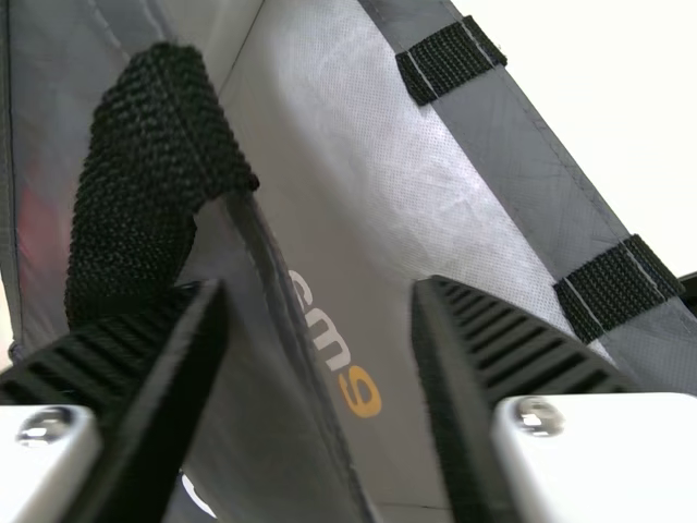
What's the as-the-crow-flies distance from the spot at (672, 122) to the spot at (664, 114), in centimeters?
0.9cm
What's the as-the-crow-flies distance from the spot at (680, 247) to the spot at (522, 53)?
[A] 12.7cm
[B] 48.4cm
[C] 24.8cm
C
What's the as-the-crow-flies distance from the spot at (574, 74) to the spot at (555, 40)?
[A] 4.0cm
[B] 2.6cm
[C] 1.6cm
A
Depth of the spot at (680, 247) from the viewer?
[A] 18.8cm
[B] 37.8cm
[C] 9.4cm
B
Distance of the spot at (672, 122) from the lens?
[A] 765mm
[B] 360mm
B
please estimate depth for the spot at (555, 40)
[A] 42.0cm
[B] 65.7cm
A
